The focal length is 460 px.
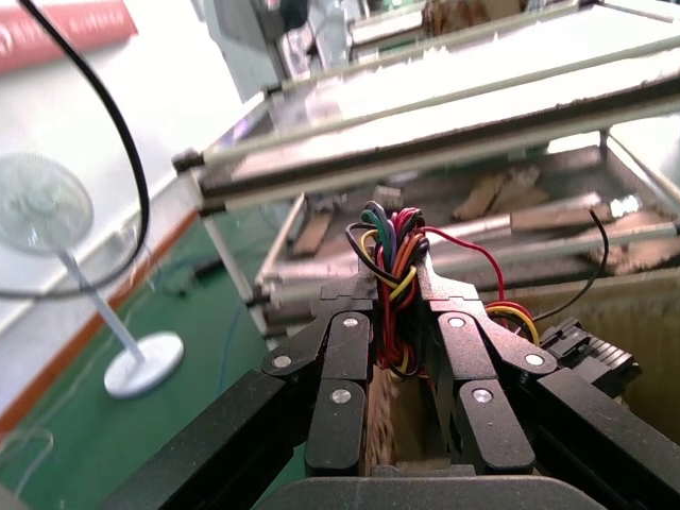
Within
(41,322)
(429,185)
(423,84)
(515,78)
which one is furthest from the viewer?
(41,322)

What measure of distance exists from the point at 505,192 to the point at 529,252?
0.432 meters

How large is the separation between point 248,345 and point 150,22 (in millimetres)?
2349

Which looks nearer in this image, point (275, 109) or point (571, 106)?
point (571, 106)

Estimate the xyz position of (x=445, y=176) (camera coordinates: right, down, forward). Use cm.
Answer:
(39.3, -28.9, 170.4)

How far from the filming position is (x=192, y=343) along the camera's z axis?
7.045 ft

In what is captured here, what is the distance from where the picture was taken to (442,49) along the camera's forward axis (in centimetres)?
144.2

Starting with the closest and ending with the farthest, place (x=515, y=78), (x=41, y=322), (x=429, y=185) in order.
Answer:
(x=515, y=78) → (x=429, y=185) → (x=41, y=322)

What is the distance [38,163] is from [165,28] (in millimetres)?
2044

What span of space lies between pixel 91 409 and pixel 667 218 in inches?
85.15

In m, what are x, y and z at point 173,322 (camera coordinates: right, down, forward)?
(-0.831, 0.340, 2.357)

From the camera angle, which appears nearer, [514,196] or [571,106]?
[571,106]

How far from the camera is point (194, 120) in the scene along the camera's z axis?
346.4cm

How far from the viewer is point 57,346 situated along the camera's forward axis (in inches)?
87.10

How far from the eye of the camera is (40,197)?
158.8cm

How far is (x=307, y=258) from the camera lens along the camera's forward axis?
1.431m

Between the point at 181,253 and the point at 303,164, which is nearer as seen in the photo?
the point at 303,164

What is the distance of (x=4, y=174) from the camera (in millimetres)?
1515

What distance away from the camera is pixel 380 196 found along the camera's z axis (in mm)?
1630

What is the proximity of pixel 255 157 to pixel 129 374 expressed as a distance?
4.365ft

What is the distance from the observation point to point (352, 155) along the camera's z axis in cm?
98.0

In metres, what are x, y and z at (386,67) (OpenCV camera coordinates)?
(0.147, -0.591, 1.457)

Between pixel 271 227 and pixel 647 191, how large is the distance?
2062 millimetres
